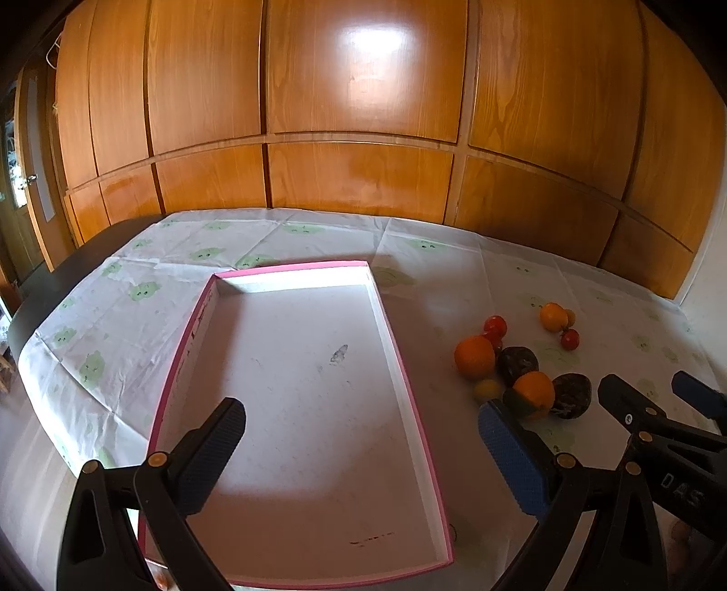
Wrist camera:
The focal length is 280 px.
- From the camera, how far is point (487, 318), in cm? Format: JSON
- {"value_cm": 27.3}
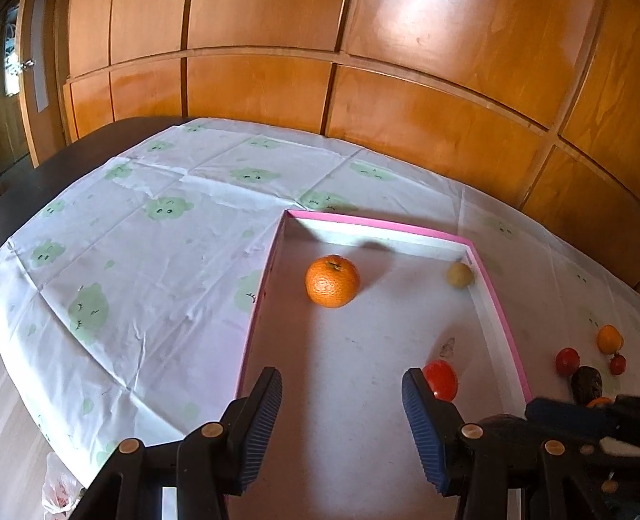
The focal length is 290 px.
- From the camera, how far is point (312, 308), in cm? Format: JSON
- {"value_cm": 21.4}
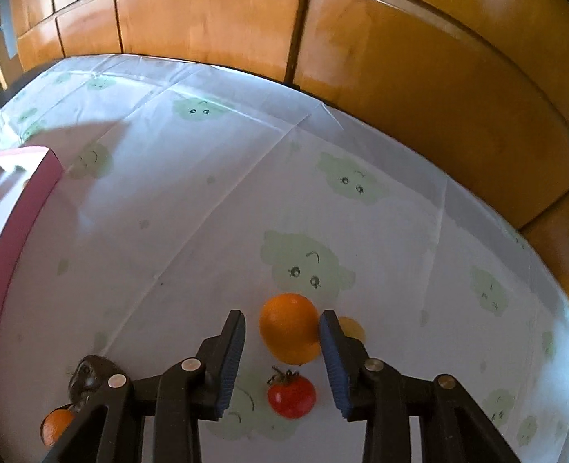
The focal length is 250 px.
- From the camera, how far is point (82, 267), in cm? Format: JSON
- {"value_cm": 13.2}
